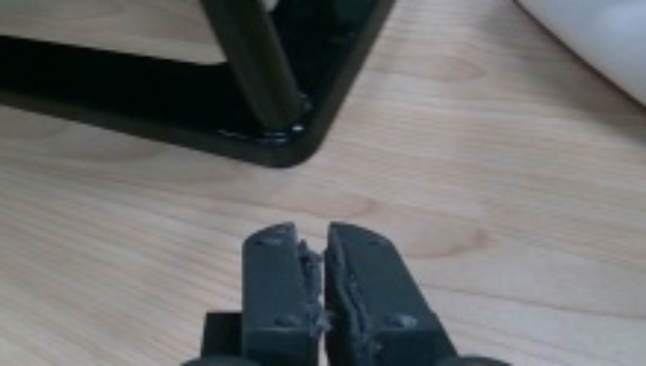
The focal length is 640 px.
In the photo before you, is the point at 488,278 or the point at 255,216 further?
the point at 255,216

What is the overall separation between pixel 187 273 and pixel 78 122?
93 mm

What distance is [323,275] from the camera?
0.342 feet

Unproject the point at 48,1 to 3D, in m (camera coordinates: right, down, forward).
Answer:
(-0.133, -0.088, 0.308)

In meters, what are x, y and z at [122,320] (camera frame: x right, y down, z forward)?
(-0.063, 0.043, 0.193)

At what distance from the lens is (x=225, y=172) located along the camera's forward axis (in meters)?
0.217

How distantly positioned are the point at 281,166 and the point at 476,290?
75mm

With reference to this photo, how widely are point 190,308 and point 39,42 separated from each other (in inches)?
5.88

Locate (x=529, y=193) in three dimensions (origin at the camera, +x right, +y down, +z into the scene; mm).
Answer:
(57, 3, 187)

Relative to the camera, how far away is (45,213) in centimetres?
22.7

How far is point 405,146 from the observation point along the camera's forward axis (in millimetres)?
206

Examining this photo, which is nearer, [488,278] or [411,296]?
[411,296]

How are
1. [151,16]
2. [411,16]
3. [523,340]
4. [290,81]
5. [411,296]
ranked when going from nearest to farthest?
[411,296] → [523,340] → [290,81] → [411,16] → [151,16]

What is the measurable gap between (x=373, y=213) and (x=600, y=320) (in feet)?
0.220

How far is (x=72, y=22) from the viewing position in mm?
294

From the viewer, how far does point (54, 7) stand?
0.304 metres

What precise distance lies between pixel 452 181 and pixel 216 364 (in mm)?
134

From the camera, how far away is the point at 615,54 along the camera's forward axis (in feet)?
0.593

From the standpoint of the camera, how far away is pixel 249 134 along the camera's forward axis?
20.9cm

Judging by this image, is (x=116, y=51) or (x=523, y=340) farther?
(x=116, y=51)

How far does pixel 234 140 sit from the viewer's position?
0.693 feet

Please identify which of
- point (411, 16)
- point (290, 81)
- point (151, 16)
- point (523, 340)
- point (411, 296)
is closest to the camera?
point (411, 296)

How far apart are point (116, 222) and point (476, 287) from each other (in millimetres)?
121
